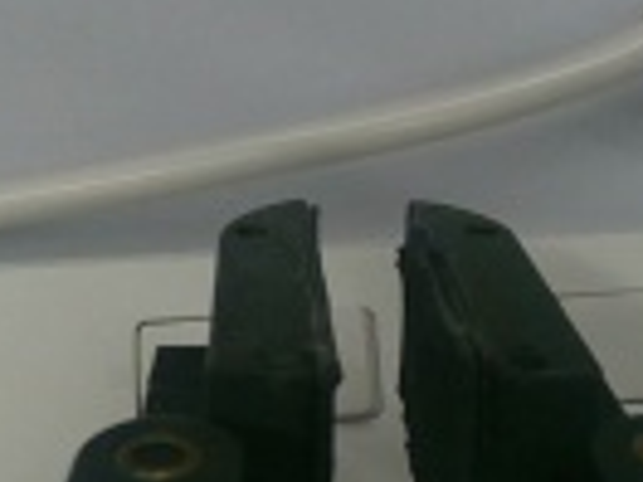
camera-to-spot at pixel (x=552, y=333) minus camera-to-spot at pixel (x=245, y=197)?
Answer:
-0.085m.
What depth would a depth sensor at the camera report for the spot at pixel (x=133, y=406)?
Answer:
0.127m.
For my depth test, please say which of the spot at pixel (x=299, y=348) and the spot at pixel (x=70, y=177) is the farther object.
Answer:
The spot at pixel (x=70, y=177).
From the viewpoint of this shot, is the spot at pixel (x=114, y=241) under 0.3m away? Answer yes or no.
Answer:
Yes.
